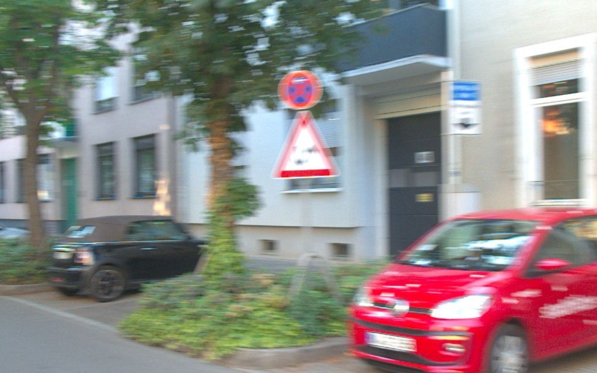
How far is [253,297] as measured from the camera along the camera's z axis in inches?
332

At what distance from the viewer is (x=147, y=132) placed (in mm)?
24378

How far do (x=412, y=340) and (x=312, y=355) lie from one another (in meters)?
1.68

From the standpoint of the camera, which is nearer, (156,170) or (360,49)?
(360,49)

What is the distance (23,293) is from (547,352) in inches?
427

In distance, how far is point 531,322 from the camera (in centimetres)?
649

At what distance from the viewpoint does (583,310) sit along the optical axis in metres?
6.94

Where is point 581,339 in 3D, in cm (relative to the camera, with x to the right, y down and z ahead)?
(262, 135, 694)

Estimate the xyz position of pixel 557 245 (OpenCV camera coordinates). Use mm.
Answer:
(2630, 569, 7638)

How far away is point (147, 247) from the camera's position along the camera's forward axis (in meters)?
13.6

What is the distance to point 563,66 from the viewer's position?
12527 millimetres

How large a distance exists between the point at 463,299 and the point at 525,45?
7.75m

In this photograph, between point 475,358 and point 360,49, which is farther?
point 360,49

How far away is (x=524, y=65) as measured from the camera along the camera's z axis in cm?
1295

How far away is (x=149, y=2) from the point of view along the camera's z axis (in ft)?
27.8

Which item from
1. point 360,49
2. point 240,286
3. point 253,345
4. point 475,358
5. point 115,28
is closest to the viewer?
point 475,358

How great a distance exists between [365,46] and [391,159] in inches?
167

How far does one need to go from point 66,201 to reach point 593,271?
27184 millimetres

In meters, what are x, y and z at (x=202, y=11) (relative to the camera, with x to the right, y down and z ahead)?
(-0.99, -1.72, 7.82)

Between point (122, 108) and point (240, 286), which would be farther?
point (122, 108)

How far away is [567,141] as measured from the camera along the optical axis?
15.5 m

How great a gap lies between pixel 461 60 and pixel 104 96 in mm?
16876

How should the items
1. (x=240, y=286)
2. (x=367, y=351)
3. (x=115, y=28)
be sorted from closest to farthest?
(x=367, y=351)
(x=240, y=286)
(x=115, y=28)
